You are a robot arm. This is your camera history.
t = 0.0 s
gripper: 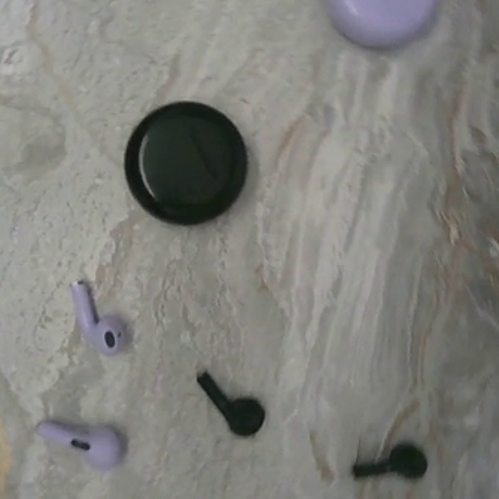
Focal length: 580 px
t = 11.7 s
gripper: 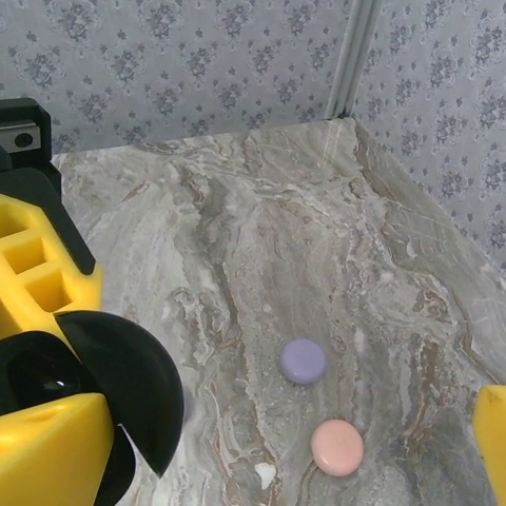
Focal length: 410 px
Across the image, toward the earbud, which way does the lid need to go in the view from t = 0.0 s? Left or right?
Left
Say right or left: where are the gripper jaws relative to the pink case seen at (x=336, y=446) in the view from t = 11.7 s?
Left
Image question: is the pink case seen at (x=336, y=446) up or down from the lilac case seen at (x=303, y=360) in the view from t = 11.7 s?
Down
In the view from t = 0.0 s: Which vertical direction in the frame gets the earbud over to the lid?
Up
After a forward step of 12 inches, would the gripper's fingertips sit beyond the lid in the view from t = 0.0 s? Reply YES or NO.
YES
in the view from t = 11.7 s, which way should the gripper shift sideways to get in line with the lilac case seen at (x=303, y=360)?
Right
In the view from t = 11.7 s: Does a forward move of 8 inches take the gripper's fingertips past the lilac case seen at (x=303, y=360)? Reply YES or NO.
NO
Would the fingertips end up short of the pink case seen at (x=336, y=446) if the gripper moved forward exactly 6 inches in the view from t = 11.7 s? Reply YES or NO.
YES
